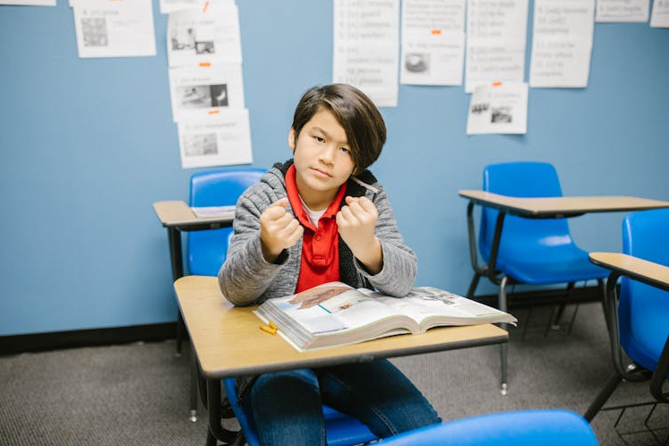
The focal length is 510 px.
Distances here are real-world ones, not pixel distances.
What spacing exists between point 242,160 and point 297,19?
0.75 meters

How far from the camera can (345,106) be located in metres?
1.08

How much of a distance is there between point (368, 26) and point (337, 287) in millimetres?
1945

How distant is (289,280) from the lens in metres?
1.09

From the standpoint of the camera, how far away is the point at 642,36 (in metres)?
3.00

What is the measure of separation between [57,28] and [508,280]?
2.28 meters

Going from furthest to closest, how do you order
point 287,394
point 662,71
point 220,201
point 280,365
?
point 662,71, point 220,201, point 287,394, point 280,365

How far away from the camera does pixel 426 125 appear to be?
278cm

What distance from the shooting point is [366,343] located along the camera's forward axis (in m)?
0.79

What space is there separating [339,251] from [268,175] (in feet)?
0.79

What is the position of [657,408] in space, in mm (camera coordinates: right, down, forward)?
(1251, 719, 1974)

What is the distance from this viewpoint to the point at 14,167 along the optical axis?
90.9 inches

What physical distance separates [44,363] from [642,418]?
8.29ft

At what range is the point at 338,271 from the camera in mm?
1158

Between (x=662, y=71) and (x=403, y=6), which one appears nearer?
(x=403, y=6)

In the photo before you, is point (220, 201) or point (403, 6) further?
point (403, 6)

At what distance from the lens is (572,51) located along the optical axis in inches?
114

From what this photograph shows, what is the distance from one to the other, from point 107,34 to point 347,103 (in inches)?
67.2

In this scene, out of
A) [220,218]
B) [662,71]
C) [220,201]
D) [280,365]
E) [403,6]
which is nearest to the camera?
[280,365]

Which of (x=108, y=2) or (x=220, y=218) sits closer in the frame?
(x=220, y=218)

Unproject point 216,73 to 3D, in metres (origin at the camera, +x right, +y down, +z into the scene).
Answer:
(-0.57, -0.72, 2.45)

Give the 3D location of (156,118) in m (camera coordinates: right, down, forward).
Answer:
(-0.85, -0.49, 2.42)

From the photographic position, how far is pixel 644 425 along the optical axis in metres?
1.86
